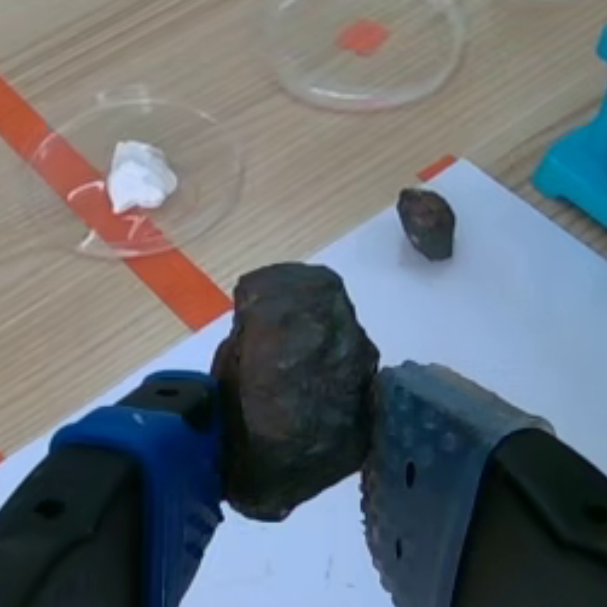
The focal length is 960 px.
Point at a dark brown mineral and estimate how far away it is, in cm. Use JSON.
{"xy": [424, 209], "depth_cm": 34.5}
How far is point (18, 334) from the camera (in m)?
0.35
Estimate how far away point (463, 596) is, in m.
0.12
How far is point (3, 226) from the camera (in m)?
0.39
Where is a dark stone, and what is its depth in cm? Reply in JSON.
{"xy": [293, 366], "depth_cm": 13.6}
